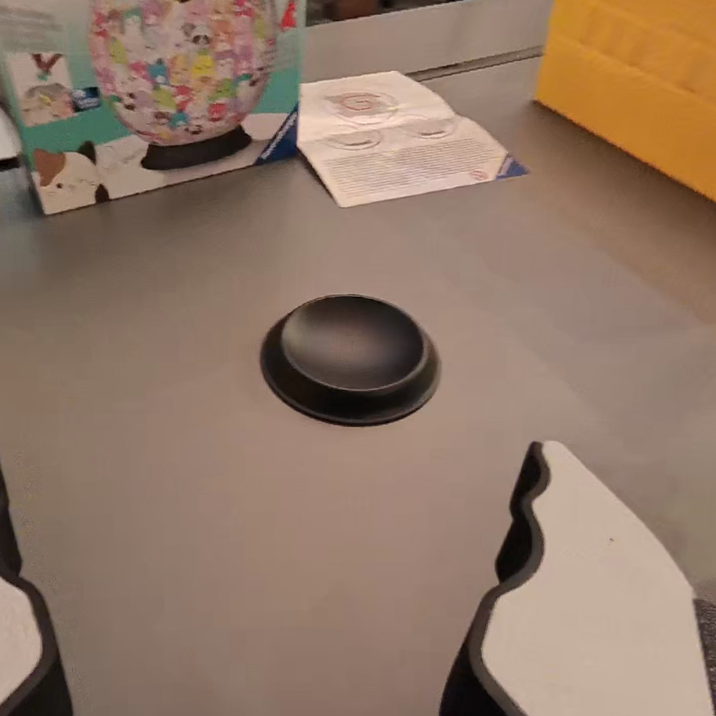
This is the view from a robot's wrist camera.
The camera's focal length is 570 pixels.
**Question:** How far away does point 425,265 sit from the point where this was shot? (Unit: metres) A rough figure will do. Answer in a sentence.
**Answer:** Relative to the camera, point 425,265 sits at a depth of 0.37 m.

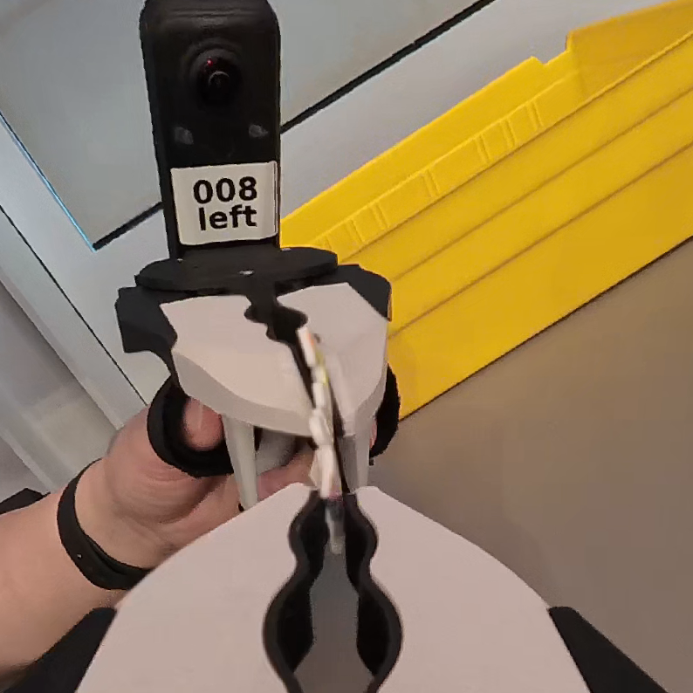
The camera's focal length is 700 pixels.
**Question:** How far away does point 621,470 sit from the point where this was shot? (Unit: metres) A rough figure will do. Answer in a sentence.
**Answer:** Relative to the camera, point 621,470 sits at a depth of 0.29 m.

